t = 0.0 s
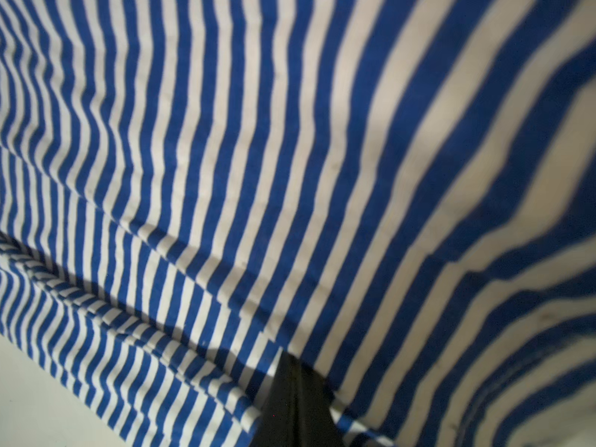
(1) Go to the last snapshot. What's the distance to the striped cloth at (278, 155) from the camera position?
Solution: ~3.1in.
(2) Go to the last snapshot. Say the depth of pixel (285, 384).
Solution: ~2.9in.
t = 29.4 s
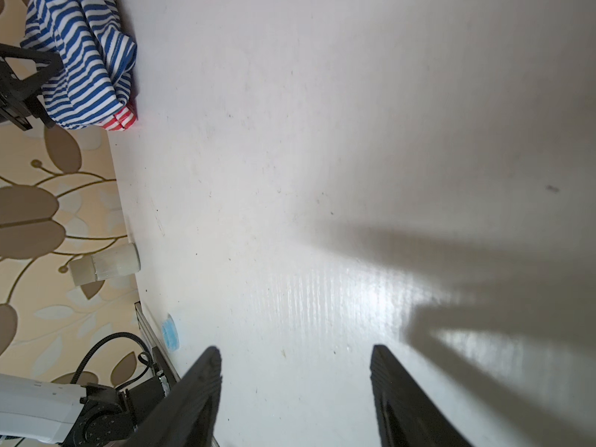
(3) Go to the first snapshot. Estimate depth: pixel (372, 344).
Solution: ~3.3in.
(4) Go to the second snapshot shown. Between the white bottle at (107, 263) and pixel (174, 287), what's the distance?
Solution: ~11.2in.
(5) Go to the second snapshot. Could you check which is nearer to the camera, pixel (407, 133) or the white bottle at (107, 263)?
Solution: Pixel (407, 133).
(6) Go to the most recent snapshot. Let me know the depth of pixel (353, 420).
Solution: ~5.1in.
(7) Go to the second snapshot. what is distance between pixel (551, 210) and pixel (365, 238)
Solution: ~2.1in.
